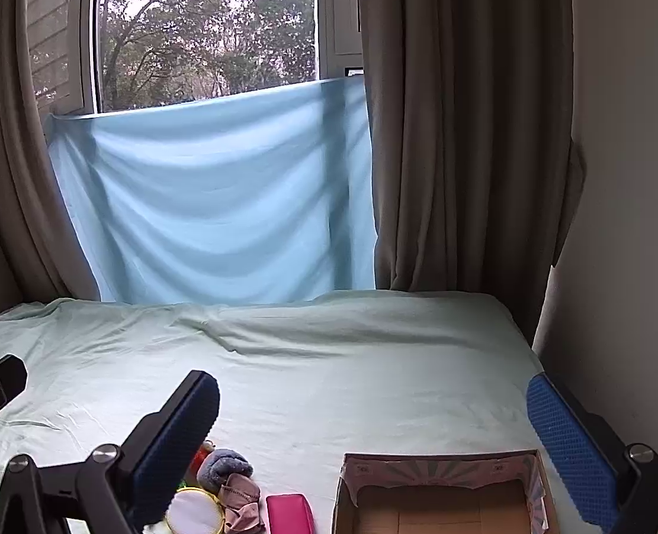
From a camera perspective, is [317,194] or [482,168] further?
[317,194]

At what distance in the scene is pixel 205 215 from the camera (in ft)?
3.821

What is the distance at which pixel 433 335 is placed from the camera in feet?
2.808

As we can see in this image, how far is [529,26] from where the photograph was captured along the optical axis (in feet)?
1.935

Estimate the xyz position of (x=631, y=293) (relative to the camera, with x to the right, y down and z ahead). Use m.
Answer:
(0.636, 0.055, 0.576)

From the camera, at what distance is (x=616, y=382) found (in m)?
0.611

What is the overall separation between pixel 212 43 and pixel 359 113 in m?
0.538

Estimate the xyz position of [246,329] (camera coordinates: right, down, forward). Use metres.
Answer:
(-0.215, 0.159, 0.920)

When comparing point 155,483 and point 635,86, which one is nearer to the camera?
point 155,483

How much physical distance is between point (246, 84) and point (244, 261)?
58.6 cm

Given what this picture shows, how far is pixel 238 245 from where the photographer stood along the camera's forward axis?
1.206 metres

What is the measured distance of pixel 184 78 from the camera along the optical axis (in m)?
1.009

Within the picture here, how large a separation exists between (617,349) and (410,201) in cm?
62.2

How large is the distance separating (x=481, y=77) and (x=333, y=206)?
0.591 m

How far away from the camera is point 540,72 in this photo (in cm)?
65.6

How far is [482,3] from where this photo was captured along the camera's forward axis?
591 mm

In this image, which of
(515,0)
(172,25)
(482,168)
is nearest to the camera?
(515,0)

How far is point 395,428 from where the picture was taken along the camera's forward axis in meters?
0.648

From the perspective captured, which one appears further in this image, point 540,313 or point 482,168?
point 540,313

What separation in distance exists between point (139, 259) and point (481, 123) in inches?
48.21

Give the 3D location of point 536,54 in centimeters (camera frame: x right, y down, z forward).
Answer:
(45.6, -49.3, 62.8)

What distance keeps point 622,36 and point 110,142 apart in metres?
1.489

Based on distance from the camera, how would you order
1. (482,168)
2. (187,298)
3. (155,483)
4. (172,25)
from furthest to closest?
(187,298)
(172,25)
(482,168)
(155,483)
